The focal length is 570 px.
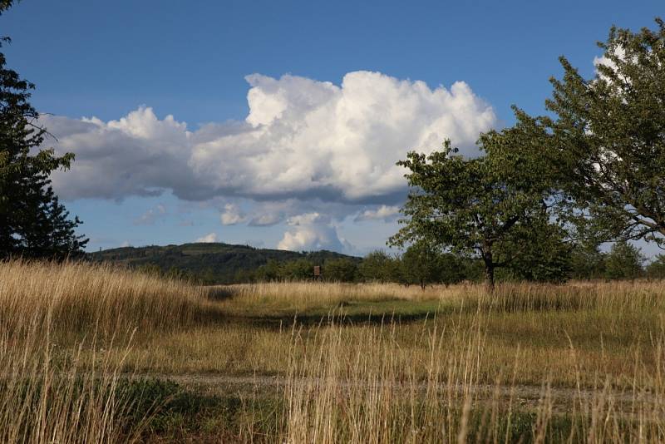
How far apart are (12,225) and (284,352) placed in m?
24.5

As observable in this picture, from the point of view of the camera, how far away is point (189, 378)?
32.3ft

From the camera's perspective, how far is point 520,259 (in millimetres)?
25297

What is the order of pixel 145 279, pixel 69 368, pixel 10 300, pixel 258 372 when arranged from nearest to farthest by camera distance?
1. pixel 69 368
2. pixel 258 372
3. pixel 10 300
4. pixel 145 279

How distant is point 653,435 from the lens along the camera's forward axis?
15.1 ft

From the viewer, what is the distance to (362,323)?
19703mm

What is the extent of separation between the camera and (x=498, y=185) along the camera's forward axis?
82.8ft

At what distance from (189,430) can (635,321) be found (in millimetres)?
15095

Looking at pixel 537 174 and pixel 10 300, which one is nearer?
pixel 10 300

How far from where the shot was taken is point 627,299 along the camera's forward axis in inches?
790

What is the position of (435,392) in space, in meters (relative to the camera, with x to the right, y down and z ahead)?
(0.89, 1.49, 4.98)

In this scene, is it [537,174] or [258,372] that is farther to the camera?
[537,174]

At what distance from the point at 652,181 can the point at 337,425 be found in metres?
16.1

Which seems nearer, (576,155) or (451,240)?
(576,155)

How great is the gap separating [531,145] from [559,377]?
13.6 m

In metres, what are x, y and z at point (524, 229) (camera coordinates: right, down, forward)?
(8.02, 0.33, 23.86)

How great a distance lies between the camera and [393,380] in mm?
5523

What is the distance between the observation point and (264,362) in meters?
11.4

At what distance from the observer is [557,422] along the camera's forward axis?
21.3ft

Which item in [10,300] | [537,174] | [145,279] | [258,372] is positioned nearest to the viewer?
[258,372]

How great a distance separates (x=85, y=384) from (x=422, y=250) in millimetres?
21172

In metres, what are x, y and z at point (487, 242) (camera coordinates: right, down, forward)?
(6.72, 0.88, 24.81)

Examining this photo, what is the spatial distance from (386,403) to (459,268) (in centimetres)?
3906
